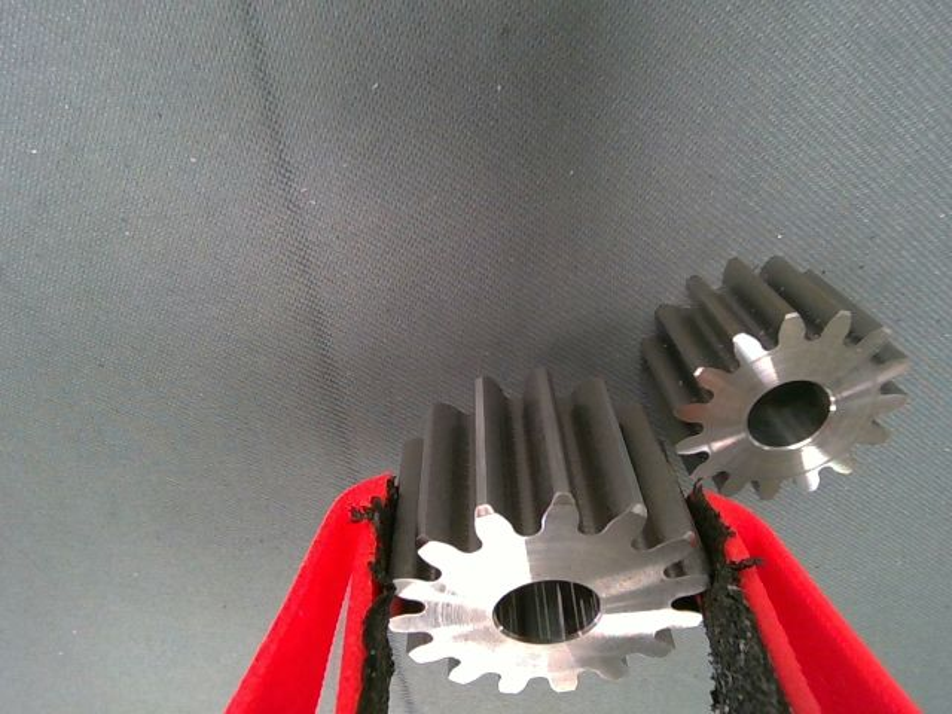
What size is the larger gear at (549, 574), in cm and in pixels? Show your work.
Actual size ≈ 4.7 cm
Edges: (549, 380), (549, 682)
Apparent size = 682 - 380 = 302 px
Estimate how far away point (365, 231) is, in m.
0.11
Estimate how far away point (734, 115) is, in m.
0.10
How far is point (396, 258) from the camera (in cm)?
11.5
